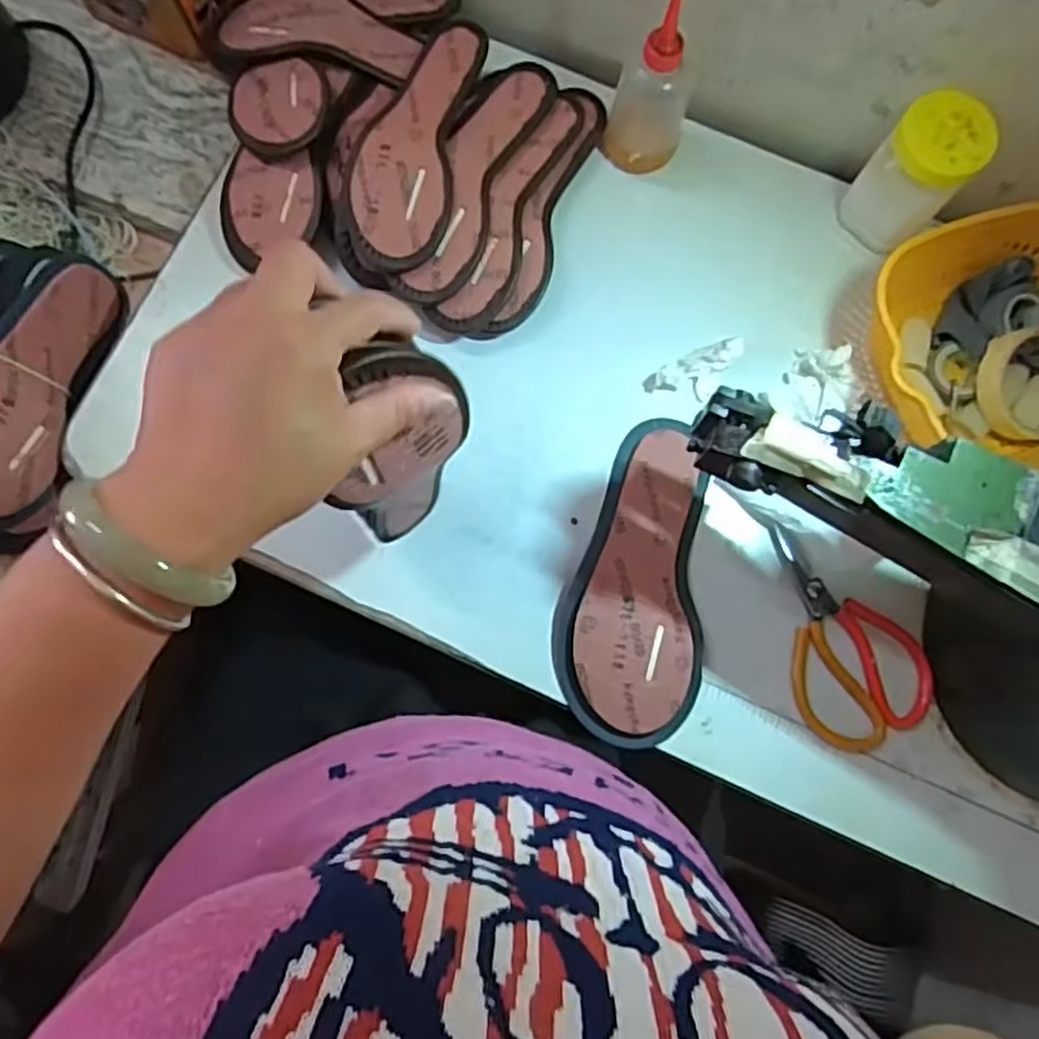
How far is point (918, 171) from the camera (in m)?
0.578
